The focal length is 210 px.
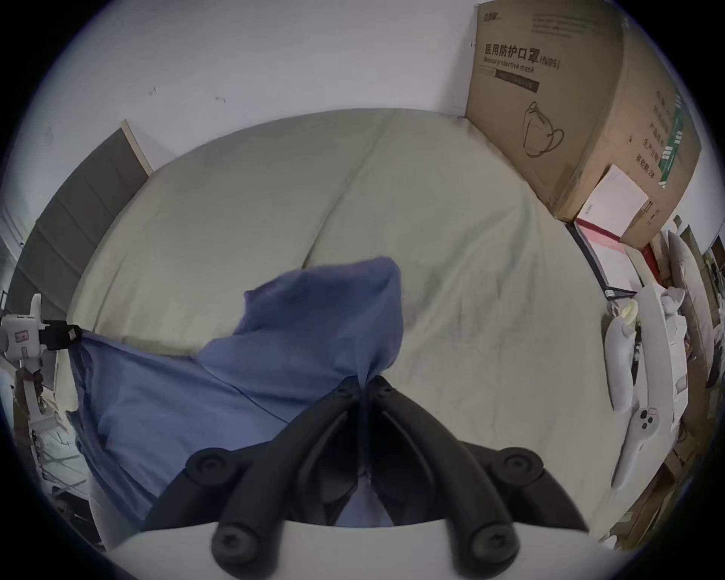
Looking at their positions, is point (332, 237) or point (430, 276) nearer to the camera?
point (430, 276)

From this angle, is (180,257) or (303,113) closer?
(180,257)

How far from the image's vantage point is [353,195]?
0.953ft

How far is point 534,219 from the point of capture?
26.5cm

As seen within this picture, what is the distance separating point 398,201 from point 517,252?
0.18 meters

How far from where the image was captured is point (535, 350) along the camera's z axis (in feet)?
0.56

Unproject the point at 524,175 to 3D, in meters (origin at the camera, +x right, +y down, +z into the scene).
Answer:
(0.357, -0.255, 0.339)

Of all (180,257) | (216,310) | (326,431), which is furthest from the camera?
(180,257)

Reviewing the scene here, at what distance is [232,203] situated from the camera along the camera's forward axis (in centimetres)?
31.0

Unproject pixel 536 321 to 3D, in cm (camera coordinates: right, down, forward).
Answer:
(19.2, 3.5, 18.5)

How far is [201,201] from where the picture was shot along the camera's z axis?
13.12 inches

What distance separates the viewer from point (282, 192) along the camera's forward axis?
0.31 meters

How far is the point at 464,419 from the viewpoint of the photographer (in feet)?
0.49

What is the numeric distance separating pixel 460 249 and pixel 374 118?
1.733 ft

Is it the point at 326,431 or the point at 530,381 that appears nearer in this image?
the point at 326,431

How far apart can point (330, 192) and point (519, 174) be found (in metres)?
0.41

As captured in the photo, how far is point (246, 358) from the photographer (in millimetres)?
175

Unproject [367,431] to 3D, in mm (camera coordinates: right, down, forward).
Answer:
(2, 64, 84)

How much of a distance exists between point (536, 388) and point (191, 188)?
2.388 ft

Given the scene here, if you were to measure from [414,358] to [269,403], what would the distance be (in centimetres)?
13.3

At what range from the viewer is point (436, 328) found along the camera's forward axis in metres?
0.19

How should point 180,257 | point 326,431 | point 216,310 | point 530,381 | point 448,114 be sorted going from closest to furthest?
point 326,431
point 530,381
point 216,310
point 180,257
point 448,114

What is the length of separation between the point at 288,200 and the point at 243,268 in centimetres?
12.9
